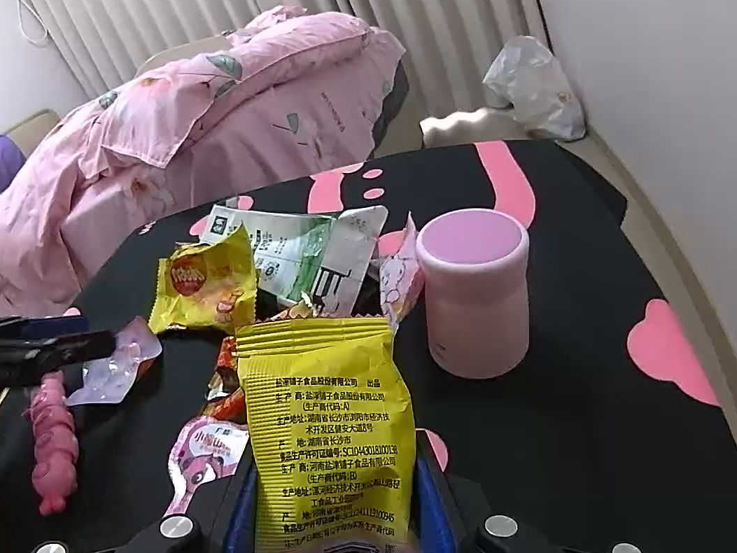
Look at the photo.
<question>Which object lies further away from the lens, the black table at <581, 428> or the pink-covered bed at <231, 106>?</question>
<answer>the pink-covered bed</answer>
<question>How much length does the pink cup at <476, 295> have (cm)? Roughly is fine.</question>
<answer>8 centimetres</answer>
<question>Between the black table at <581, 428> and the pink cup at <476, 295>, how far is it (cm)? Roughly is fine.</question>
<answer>8 centimetres</answer>
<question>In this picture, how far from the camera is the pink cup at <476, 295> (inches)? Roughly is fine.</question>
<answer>7 inches</answer>
